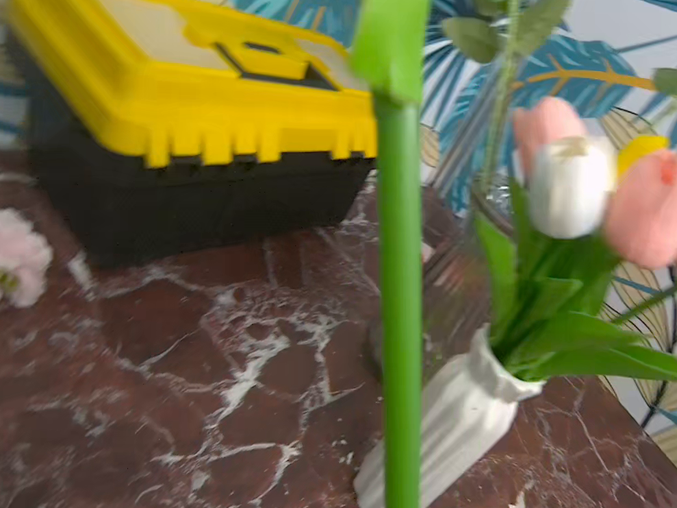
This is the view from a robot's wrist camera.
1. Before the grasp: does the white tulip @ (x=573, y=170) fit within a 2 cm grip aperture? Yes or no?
no
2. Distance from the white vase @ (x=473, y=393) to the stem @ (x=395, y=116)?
26.4 cm
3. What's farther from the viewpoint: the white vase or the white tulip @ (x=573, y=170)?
the white vase
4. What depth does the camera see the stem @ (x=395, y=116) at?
5.1 cm
